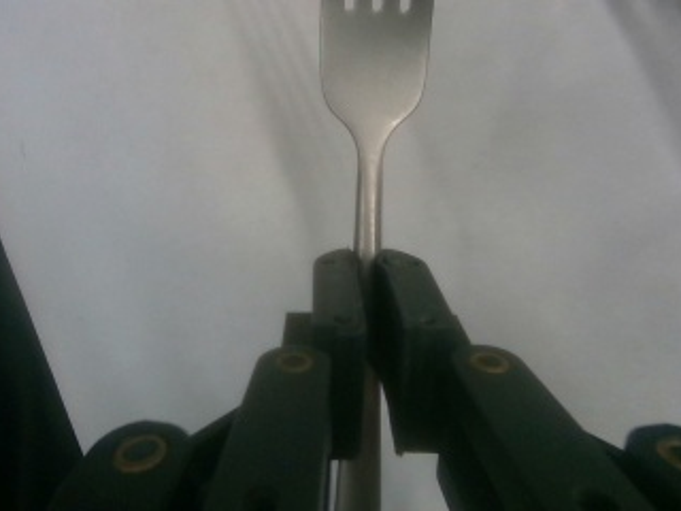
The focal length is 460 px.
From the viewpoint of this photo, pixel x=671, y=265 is 149 millimeters away.
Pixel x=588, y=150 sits 153 millimeters from the camera.
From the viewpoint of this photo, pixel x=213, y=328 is 148 millimeters away.
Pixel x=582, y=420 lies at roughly 145 millimeters from the camera.
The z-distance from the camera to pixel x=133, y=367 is 147 millimeters.
